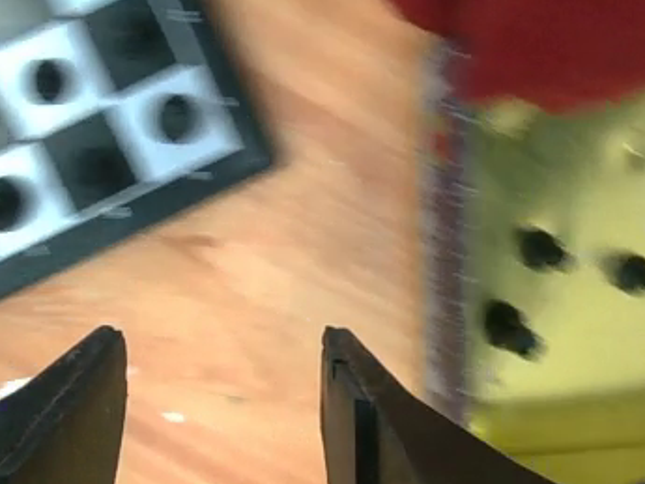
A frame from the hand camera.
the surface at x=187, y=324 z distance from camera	31 centimetres.
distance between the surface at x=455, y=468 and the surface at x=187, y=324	24 centimetres.
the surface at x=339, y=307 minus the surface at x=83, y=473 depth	21 centimetres.
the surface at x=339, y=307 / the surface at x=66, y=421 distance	23 centimetres.
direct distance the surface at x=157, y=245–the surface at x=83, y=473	20 centimetres.
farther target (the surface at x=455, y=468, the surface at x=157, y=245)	The surface at x=157, y=245.
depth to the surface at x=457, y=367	28 centimetres.
